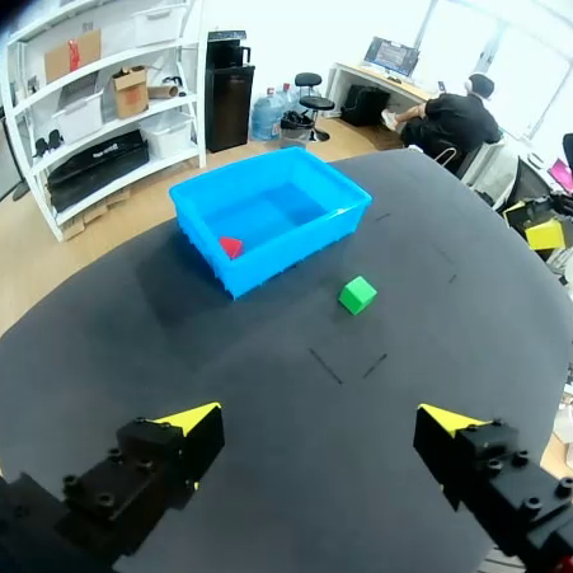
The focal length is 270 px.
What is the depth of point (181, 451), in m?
0.065
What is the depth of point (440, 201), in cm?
52.8
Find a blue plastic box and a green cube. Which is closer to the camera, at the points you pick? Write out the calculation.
Blue plastic box: pixel (282, 202), depth ≈ 40.0 cm
Green cube: pixel (358, 292), depth ≈ 30.8 cm
Depths: 30.8 < 40.0
Closer: green cube
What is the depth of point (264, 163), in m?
0.358
